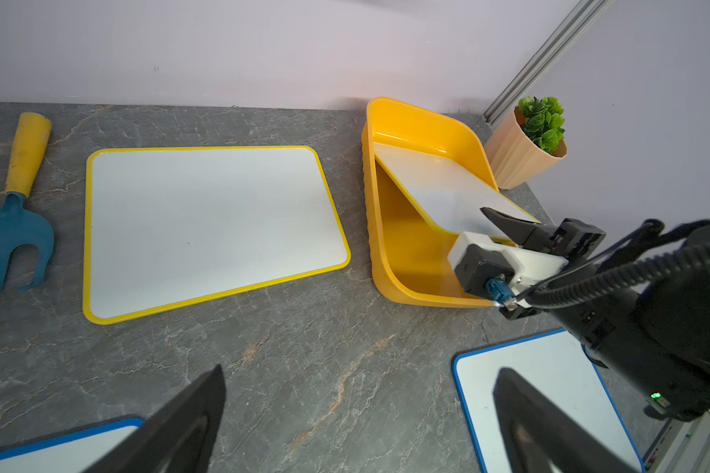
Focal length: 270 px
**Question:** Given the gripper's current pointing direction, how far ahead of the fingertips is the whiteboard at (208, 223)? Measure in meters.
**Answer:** Roughly 0.257 m.

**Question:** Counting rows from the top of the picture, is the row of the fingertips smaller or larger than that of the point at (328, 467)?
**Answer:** Smaller.

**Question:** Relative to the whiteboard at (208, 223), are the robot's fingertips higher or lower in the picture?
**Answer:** Lower.

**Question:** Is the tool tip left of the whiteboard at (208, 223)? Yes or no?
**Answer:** no

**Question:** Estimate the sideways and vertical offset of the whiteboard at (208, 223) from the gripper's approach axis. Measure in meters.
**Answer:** Left 0.184 m, down 0.063 m.

